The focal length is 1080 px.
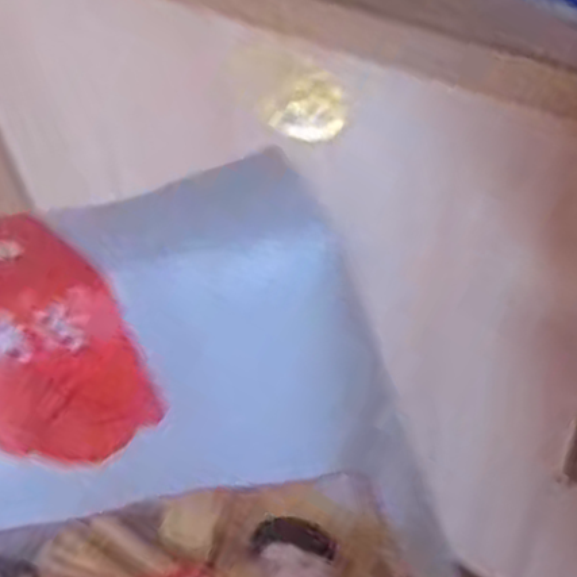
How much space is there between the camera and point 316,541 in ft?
0.96

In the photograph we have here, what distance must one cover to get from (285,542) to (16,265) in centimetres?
10.3

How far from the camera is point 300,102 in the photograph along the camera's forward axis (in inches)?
21.30

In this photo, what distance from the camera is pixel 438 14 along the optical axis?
0.50m

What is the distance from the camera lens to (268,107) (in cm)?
54.8

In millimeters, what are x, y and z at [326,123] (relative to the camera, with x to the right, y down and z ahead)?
(19, -80, 541)

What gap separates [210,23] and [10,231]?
0.29 metres

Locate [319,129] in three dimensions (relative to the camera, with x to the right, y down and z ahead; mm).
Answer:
(15, -78, 543)

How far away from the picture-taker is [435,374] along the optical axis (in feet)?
2.38

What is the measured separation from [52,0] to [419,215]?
22.5 cm

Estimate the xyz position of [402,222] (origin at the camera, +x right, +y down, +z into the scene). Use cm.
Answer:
(6.4, -3.6, 61.5)

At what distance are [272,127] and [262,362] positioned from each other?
0.975ft

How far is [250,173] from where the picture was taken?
23.2 cm

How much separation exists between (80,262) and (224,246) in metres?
0.04

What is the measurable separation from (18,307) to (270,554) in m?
0.10

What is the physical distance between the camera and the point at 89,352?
28.3cm

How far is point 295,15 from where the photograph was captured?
523 millimetres

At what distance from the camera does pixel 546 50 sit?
475 mm
